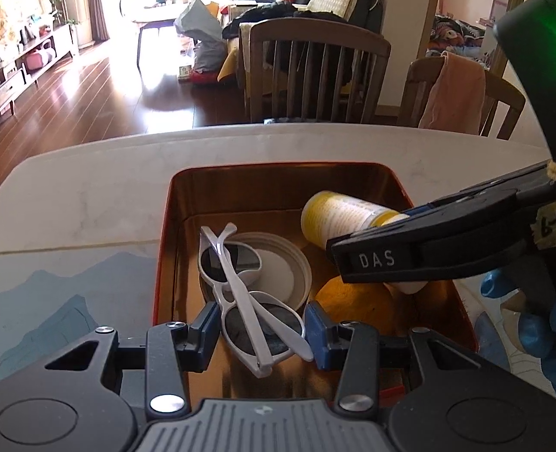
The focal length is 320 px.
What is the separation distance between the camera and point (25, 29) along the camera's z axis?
2.043 meters

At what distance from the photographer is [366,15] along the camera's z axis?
1.520 metres

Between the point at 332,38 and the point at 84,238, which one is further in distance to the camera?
the point at 332,38

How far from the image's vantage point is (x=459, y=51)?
97.14 inches

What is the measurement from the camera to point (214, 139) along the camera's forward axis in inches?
14.89

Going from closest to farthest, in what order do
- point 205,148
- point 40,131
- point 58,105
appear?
point 205,148
point 40,131
point 58,105

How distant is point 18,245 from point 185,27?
81.14 inches

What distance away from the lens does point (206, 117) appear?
195.1 centimetres

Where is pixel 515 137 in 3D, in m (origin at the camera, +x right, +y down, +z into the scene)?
(0.801, -0.300, 0.836)

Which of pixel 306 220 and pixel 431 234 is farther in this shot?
pixel 306 220

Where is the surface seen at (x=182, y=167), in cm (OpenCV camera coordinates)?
(-10.4, -6.5, 33.8)

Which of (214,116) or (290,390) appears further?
(214,116)

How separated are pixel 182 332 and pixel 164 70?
117.23 inches

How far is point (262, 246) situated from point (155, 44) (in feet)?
10.886

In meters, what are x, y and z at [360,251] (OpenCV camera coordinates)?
(0.032, 0.010, 0.123)

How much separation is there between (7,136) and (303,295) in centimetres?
269.8

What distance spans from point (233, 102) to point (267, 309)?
2.170m

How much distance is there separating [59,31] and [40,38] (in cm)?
34.1

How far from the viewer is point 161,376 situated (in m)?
0.069

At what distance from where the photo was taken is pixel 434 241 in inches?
3.79

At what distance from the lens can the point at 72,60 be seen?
2.918m

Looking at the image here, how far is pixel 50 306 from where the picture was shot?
0.688 ft

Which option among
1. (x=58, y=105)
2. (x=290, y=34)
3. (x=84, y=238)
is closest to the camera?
(x=84, y=238)
